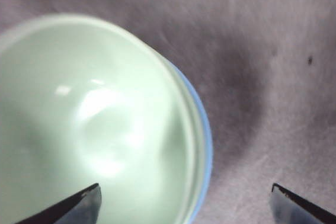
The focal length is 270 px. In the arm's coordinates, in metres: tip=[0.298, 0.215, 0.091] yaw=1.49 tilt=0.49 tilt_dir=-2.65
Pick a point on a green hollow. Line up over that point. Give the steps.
Green hollow: at (93, 134)
Where the gripper would land: (201, 193)
Error right in the image ≈ -0.091 m
Error up in the image ≈ 0.035 m
Image right, in the arm's axes = (cos(yaw), sin(yaw)) = (cos(1.49), sin(1.49)) = (0.081, 0.997)
Image up, in the arm's axes = (-sin(yaw), cos(yaw)) = (-0.997, 0.081)
Move = error right × image right + error up × image up = -0.091 × (0.081, 0.997) + 0.035 × (-0.997, 0.081) = (-0.042, -0.088) m
New position = tip + move = (0.298, 0.215) + (-0.042, -0.088) = (0.256, 0.127) m
Length of the move = √((-0.042)² + (-0.088)²) = 0.098 m
Lined up before moving (within 0.02 m)? 0.098 ≥ 0.02, so no
